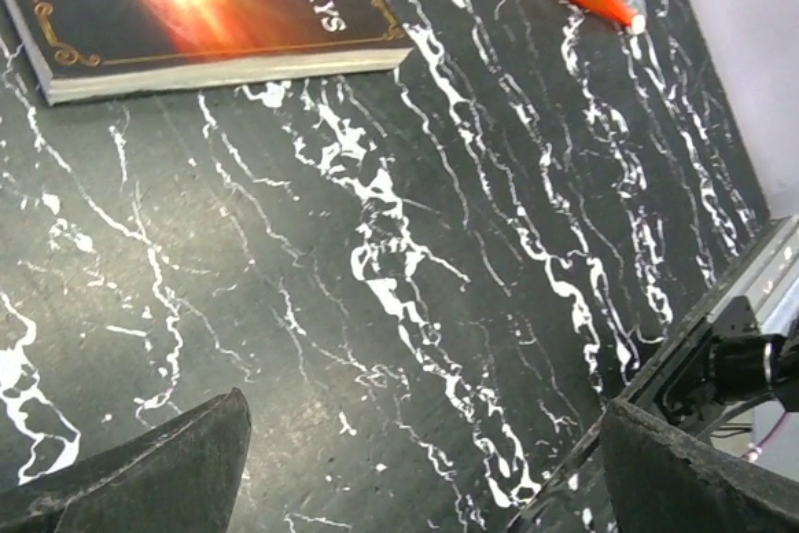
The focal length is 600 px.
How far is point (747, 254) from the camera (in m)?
0.653
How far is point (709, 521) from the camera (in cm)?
8.9
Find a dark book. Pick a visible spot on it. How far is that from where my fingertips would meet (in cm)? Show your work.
Where the fingertips would meet: at (420, 410), depth: about 14.9 cm
Dark book: at (110, 47), depth: about 27.3 cm
Ahead = object depth - fingertip depth = 27.3 - 14.9 = 12.4 cm
Right of the fingertips: about -14.6 cm
Down from the fingertips: about -15.3 cm
Straight-line distance = sqrt(ahead^2 + right^2 + down^2) = sqrt(12.4^2 + (-14.6)^2 + (-15.3)^2) = 24.5 cm
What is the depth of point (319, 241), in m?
0.345
